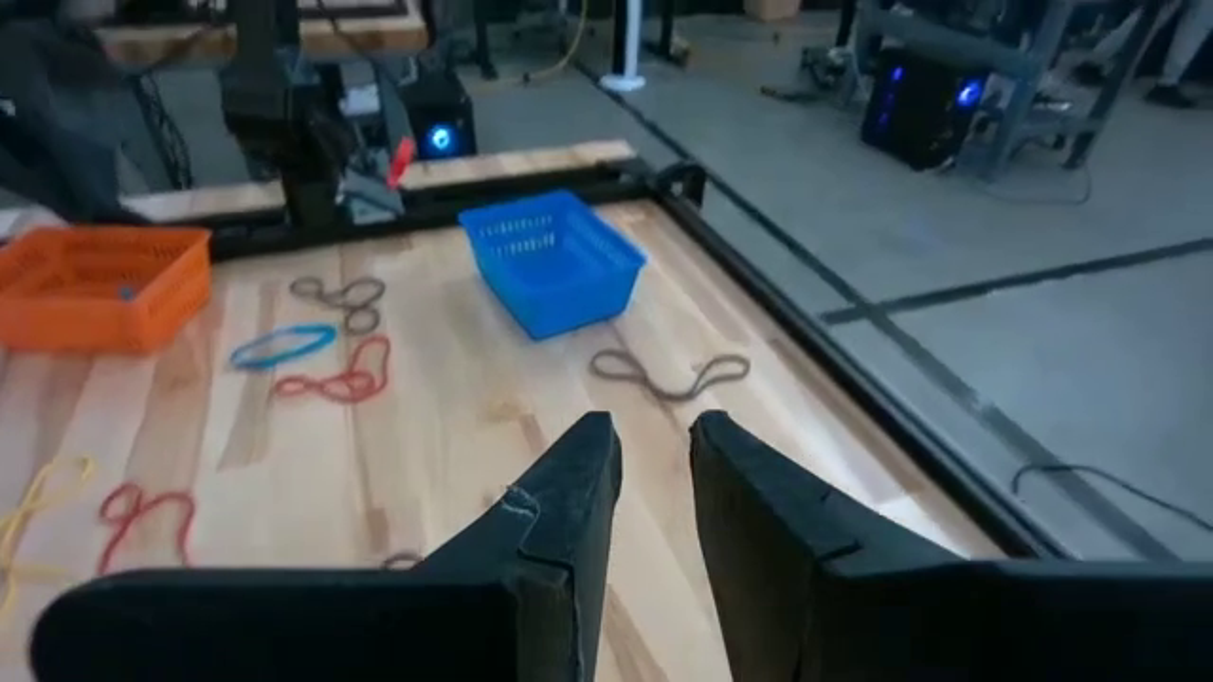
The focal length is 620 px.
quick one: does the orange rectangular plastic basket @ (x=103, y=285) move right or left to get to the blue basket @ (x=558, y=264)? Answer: Right.
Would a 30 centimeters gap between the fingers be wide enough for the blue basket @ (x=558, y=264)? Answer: Yep.
